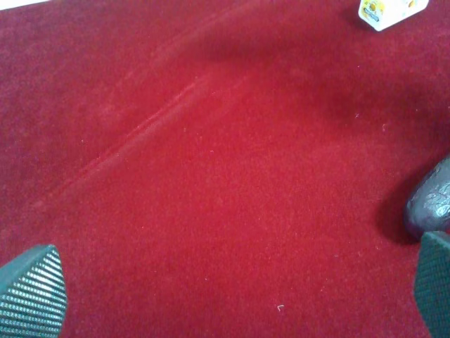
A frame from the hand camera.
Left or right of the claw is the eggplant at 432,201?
Right.
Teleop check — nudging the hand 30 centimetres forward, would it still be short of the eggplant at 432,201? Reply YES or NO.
NO.
